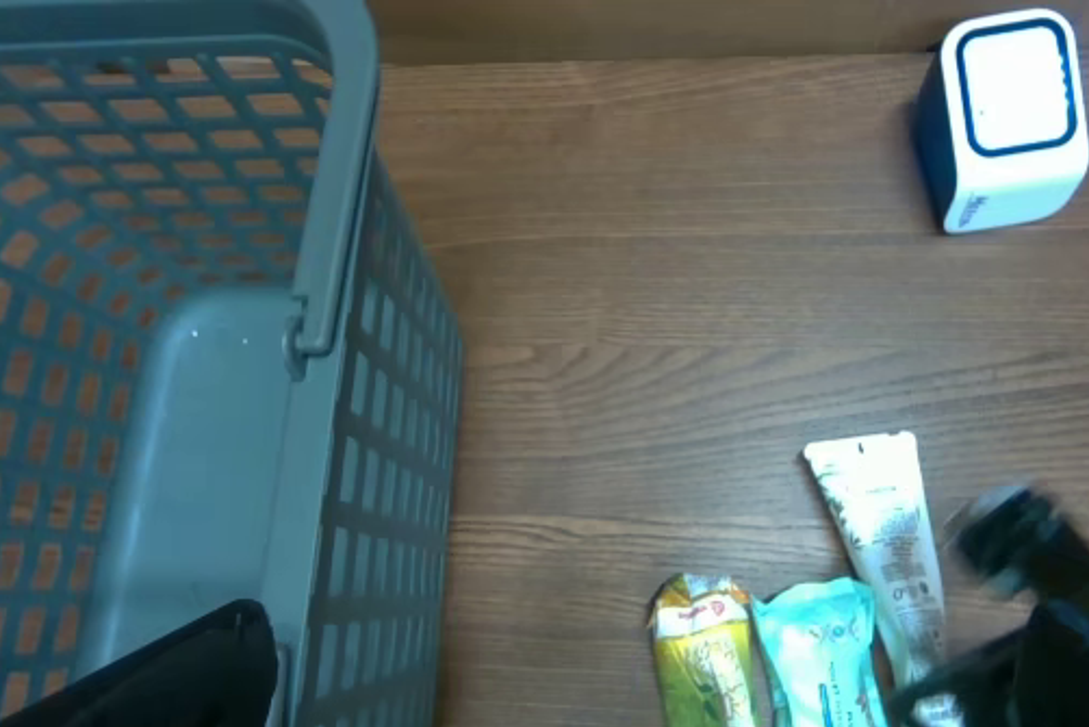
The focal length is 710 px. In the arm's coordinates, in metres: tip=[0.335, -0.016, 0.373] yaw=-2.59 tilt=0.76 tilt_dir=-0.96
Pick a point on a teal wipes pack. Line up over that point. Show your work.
Teal wipes pack: at (816, 619)
Spot straight below the gripper: (660, 618)
Gap right in the picture: about 0.095 m
Gap up in the picture: about 0.000 m
Picture right, in the arm's axes = (cos(yaw), sin(yaw)) = (cos(-2.59), sin(-2.59)) = (-0.852, -0.524)
Picture up, in the arm's axes = (-sin(yaw), cos(yaw)) = (0.524, -0.852)
Move = gap right * picture right + gap up * picture up = 0.095 * (-0.852, -0.524) + 0.000 * (0.524, -0.852) = (-0.081, -0.050) m
Goal = tip + move = (0.335, -0.016) + (-0.081, -0.050) = (0.254, -0.066) m
Length of the move = sqrt((-0.081)^2 + (-0.050)^2) = 0.095 m
Lined up to begin with (within 0.02 m)? 0.095 >= 0.02, so no
